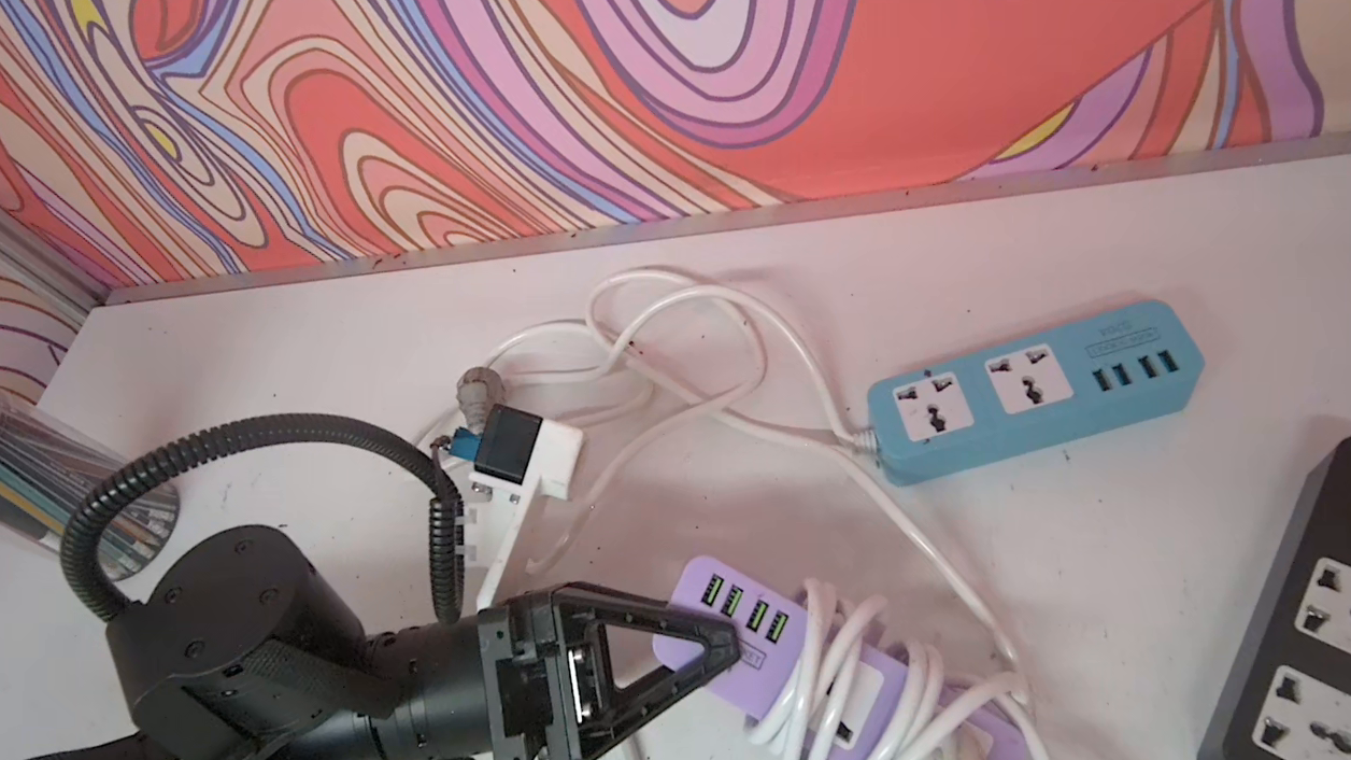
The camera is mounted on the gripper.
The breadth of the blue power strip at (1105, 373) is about 58 millimeters.
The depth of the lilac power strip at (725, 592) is 334 millimeters.
